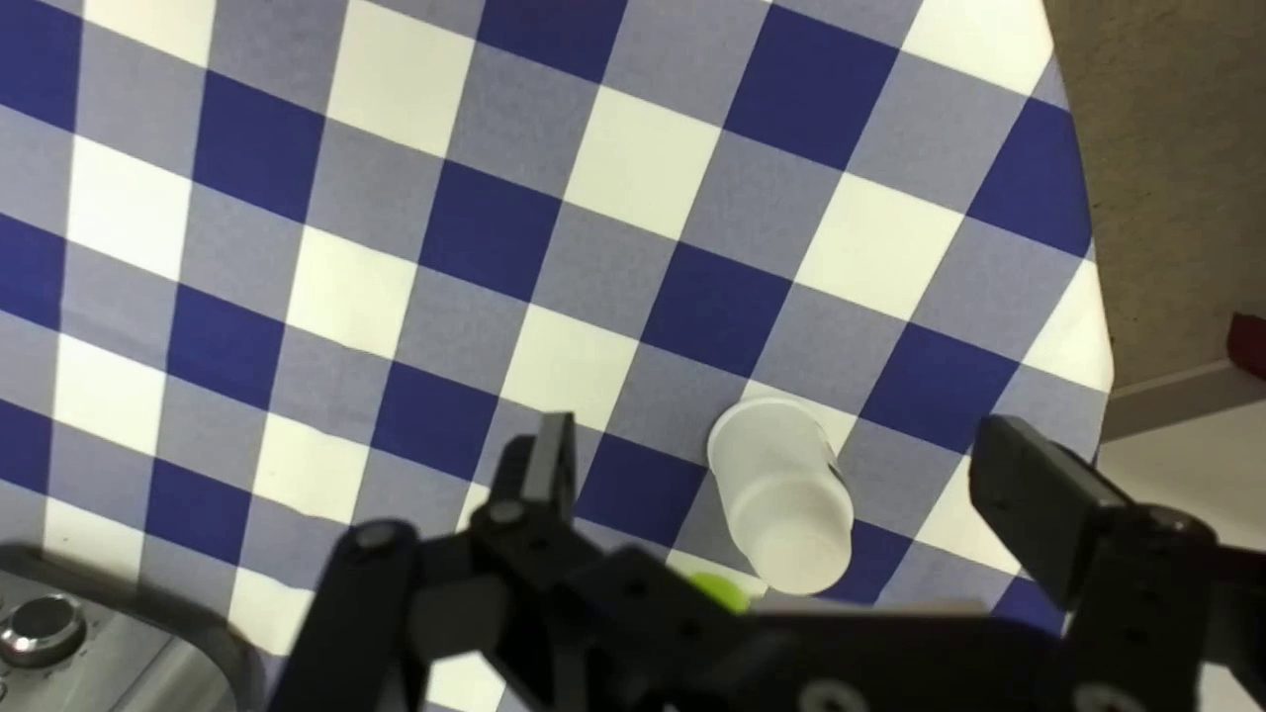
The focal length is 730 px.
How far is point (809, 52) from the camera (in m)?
0.235
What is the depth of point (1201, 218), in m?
0.944
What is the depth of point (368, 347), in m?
0.283
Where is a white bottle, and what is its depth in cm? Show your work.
Position in the image: (781, 494)
Endpoints: (724, 515), (840, 475)
Apparent size = sqrt((840 - 724)^2 + (515 - 475)^2) = 123 px
Physical size ≈ 3.9 cm
Depth = focal length * physical size / apparent size = 730 * 3.9 / 123 = 23.1 cm
